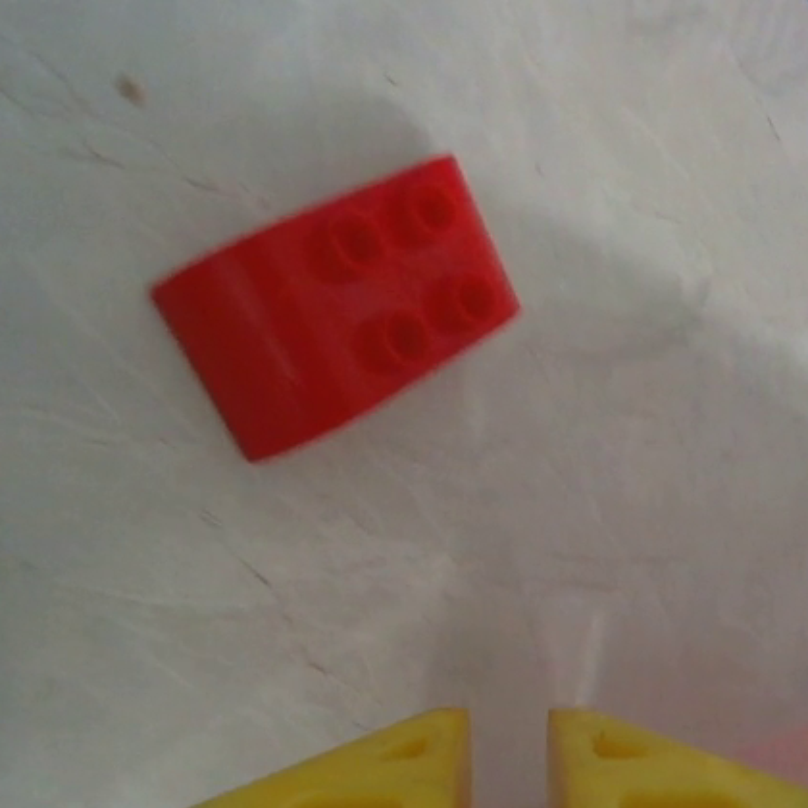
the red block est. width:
3.1 cm.
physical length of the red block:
5.6 cm.
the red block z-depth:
11.7 cm.
